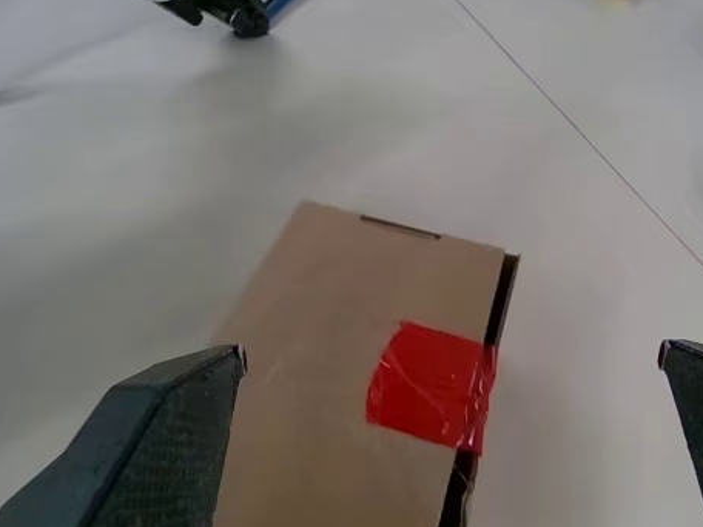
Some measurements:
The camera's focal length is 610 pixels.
What would you say the width of the red tape at pixel <430, 386> is?
[A] 2.1 centimetres
[B] 3.8 centimetres
B
Please give distance of the red tape at pixel <430, 386> from the box at pixel <369, 319>.
[A] 6.6 centimetres
[B] 12.3 centimetres
[C] 3.5 centimetres
[D] 1.9 centimetres
C
